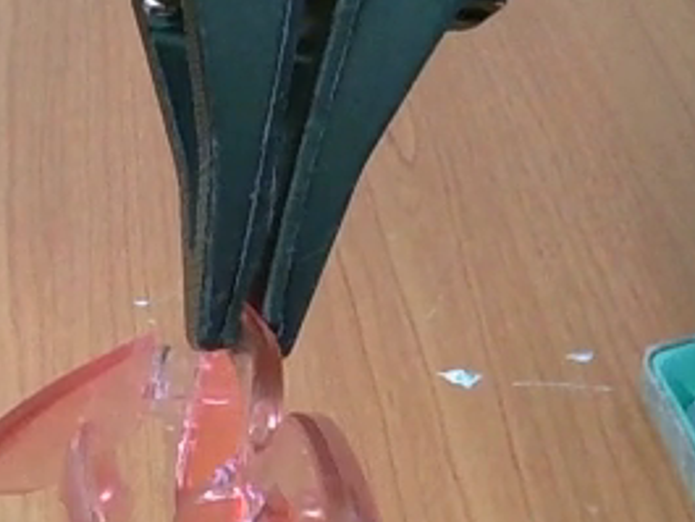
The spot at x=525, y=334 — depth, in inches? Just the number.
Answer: 14.2
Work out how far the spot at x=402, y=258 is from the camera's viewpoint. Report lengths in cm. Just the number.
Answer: 38.6
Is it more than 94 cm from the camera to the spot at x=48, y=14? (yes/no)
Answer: No.
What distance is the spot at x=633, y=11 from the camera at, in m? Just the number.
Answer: 0.455
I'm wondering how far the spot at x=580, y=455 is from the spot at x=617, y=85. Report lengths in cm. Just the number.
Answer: 16.4
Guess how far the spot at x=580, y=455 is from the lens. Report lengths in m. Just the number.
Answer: 0.332
